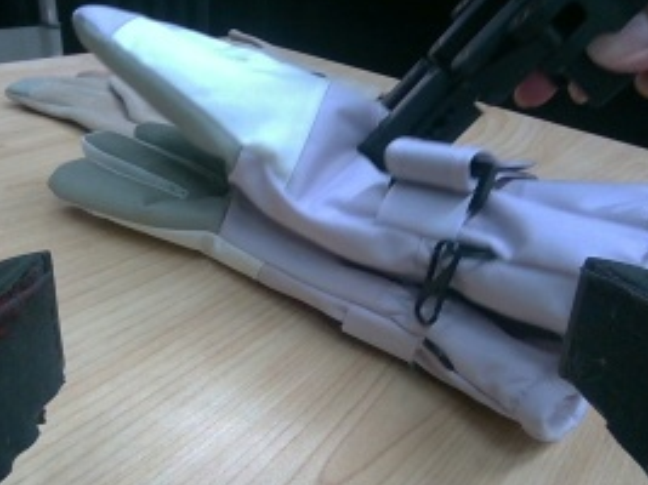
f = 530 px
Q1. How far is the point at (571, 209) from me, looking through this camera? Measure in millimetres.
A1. 172 millimetres.

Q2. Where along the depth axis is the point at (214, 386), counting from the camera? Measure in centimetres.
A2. I'd estimate 17.0 centimetres.

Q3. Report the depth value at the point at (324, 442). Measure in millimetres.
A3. Close to 158 millimetres.

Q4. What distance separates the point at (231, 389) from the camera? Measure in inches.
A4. It's about 6.7 inches away.

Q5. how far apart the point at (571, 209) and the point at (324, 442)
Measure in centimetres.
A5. approx 10.4 centimetres

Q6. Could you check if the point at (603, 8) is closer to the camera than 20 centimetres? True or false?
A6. True

